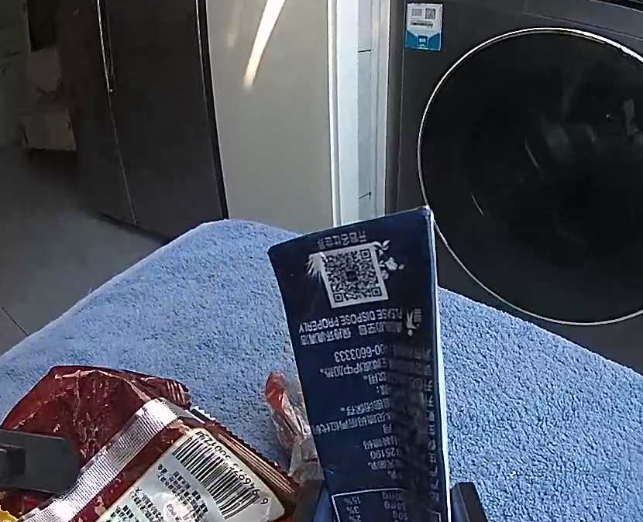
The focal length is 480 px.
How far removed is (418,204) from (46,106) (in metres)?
2.836

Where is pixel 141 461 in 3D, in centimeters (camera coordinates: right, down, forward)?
(-6.0, 6.0, 13.5)

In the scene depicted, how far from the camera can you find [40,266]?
158.4 cm

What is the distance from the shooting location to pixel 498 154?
0.690 metres

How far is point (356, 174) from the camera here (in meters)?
0.903

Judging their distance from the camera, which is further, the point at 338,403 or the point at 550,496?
the point at 550,496

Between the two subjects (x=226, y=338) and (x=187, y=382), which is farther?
(x=226, y=338)

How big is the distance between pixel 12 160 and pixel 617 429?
4.006 m

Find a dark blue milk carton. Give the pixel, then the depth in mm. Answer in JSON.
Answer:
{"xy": [382, 425], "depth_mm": 93}

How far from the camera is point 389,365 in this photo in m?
0.092

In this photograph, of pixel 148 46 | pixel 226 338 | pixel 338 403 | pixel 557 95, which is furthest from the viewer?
pixel 148 46

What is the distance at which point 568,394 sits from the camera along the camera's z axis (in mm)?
256

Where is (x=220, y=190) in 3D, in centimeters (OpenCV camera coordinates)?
(-25.2, -18.3, 117.2)

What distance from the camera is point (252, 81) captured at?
879mm

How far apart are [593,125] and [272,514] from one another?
645 millimetres

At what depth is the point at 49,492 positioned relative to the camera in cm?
12.0

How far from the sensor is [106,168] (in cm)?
156.5

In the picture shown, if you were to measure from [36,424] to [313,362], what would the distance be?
106 mm
